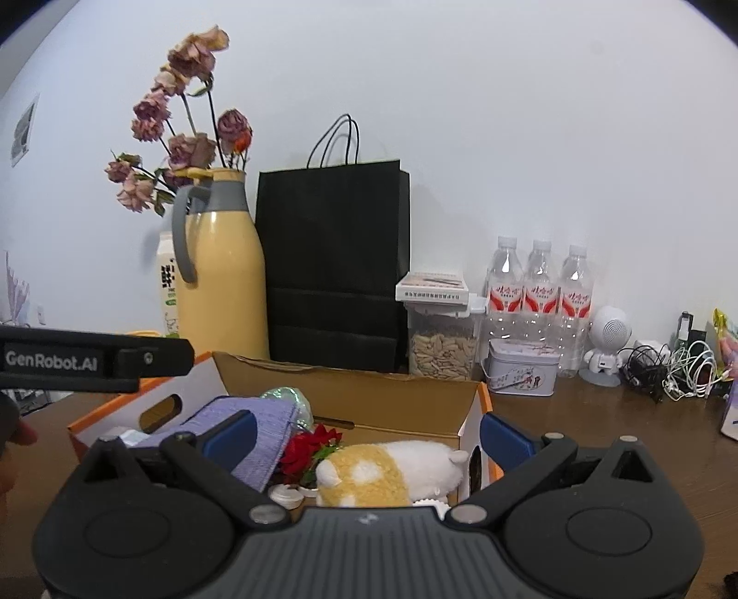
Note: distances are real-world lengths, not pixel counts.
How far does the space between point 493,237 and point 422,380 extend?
0.333 meters

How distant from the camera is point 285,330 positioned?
56.1 cm

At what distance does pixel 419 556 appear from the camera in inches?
1.80

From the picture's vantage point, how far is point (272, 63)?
547 millimetres

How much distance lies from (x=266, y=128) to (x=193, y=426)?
610mm

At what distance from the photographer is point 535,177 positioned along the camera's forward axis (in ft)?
1.634

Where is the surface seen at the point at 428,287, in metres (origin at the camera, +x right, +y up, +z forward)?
(0.077, 0.059, 0.445)

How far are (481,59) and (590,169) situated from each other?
0.281 m

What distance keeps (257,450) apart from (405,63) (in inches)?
26.04

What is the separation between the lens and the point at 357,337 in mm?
526

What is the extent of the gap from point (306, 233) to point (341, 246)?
0.064 meters

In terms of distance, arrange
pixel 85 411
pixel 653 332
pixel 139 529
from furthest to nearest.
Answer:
pixel 653 332, pixel 85 411, pixel 139 529

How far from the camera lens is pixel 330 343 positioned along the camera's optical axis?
1.775 ft

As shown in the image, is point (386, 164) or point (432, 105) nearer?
point (386, 164)

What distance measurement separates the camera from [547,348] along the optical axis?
47.0 centimetres

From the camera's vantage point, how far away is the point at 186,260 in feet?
1.244

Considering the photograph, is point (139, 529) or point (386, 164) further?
point (386, 164)

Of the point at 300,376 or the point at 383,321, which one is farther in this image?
the point at 383,321

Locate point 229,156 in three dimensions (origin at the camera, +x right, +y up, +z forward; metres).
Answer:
(-0.223, 0.280, 0.463)

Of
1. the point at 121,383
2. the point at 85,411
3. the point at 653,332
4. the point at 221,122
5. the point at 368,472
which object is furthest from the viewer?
the point at 653,332

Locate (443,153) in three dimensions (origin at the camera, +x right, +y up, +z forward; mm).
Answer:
(127, 311, 530)

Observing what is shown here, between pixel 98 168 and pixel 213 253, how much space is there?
850mm

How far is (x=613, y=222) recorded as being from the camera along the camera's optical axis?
47.6cm
